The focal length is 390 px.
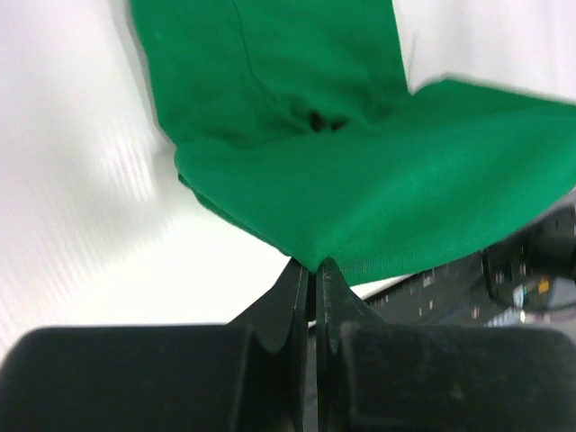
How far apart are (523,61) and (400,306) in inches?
13.38

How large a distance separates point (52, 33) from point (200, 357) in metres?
0.286

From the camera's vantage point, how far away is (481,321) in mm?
465

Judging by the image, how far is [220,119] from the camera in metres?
0.291

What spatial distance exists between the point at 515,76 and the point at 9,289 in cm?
54.1

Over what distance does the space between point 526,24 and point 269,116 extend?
378mm

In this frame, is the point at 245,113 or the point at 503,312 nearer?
the point at 245,113

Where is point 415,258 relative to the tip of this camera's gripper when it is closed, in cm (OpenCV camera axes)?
(4.8, 0.0, 1.7)

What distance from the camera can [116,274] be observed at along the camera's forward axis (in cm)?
28.0

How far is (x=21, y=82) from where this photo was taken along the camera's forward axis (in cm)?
24.6

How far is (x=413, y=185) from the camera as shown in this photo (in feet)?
0.563

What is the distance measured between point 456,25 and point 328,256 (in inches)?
14.94

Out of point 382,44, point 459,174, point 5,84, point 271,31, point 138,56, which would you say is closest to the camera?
point 459,174

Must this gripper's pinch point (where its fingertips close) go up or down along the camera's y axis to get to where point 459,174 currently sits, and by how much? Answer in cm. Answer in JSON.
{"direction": "up", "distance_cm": 3.9}

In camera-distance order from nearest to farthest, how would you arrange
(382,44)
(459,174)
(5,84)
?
(459,174) < (5,84) < (382,44)

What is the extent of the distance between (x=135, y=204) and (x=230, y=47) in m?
0.134

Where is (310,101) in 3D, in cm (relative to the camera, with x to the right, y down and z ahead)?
(1.8, -9.2, 31.3)

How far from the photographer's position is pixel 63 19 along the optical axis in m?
0.252

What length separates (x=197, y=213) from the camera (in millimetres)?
301

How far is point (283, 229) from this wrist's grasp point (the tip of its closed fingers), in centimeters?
1.7

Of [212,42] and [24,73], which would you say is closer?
[24,73]

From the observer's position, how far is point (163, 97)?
0.902 feet

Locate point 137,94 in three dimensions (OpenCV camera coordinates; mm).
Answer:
(-103, -84, 274)

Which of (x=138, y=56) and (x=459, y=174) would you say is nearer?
(x=459, y=174)

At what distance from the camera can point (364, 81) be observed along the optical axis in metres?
0.342

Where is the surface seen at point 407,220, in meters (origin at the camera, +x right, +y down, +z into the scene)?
(0.052, 0.002, 0.166)

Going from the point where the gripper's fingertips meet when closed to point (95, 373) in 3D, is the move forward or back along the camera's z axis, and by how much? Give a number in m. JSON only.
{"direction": "back", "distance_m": 0.116}
